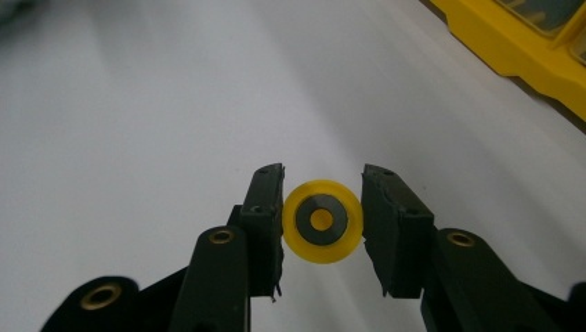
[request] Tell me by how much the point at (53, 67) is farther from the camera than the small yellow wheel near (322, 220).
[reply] 6.1 in
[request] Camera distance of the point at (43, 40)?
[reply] 10.2 in
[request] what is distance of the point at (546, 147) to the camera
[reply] 6.4 in
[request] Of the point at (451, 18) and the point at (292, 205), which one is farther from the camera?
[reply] the point at (451, 18)
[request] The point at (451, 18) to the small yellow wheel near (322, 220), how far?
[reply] 7.5 in
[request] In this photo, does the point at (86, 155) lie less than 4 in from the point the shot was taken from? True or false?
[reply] false
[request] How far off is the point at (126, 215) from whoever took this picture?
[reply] 6.8 in
